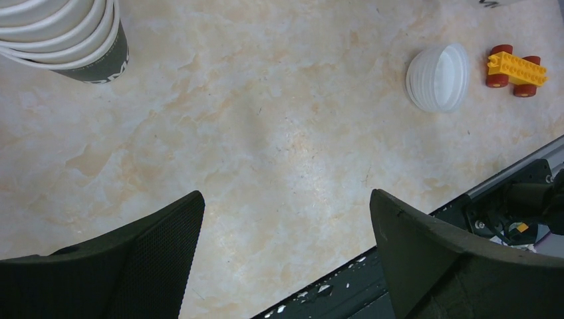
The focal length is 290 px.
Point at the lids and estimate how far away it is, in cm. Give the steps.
Location: (439, 76)
Edges: (437, 46), (437, 111)
Apparent size = 111 - 46 = 65 px
True size ≈ 8.4 cm
Depth = focal length · true size / apparent size = 290 · 8.4 / 65 = 37.5 cm
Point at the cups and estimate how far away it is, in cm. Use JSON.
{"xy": [66, 33], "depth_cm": 16.7}
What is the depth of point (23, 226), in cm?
27.9
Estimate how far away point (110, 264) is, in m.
0.072
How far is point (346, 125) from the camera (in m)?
0.385
